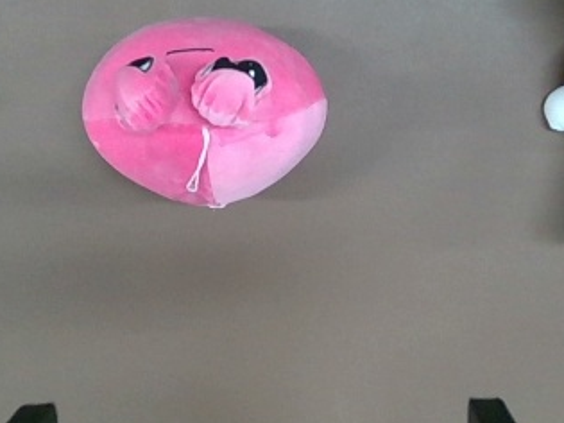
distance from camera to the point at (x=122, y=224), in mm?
661 mm
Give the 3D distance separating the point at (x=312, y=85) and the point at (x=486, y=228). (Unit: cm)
22.7 cm
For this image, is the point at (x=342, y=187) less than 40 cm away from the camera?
no
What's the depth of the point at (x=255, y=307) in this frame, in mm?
674 mm
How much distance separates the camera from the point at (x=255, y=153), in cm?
50.3 cm
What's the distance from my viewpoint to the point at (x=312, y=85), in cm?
53.7 cm
